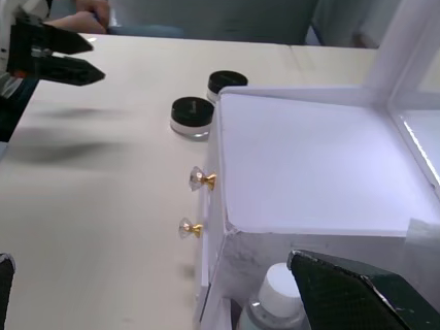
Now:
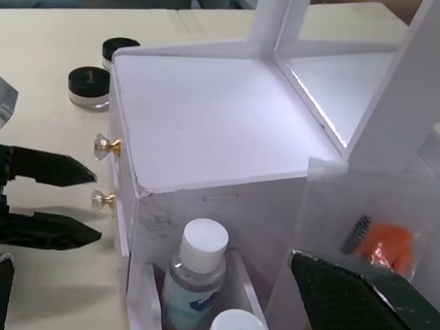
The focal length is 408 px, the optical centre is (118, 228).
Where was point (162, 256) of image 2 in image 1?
[241, 292]
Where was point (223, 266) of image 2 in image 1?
[301, 313]
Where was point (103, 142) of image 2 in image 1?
[199, 175]
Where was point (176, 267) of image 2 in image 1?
[254, 306]
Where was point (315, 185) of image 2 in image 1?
[414, 247]
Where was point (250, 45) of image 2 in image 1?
[364, 93]
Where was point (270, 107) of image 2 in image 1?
[375, 160]
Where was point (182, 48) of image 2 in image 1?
[290, 92]
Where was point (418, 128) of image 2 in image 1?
out of view
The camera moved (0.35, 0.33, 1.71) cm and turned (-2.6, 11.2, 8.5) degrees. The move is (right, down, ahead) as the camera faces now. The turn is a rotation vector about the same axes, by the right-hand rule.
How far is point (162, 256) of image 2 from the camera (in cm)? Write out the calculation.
Same point in image 1: (241, 292)
Lens distortion: small
With the camera's turn undone = (241, 292) rotated by (2.6, -11.2, -8.5) degrees = (164, 259)
Disparity in y = 259 - 256 = 3 px, too small to triangulate
Depth ≈ 24.9 cm
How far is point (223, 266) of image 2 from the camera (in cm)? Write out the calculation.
Same point in image 1: (301, 313)
Lens distortion: small
With the camera's turn undone = (301, 313) rotated by (2.6, -11.2, -8.5) degrees = (219, 269)
Disparity in x = 219 - 223 = -4 px, too small to triangulate
Depth ≈ 21.2 cm
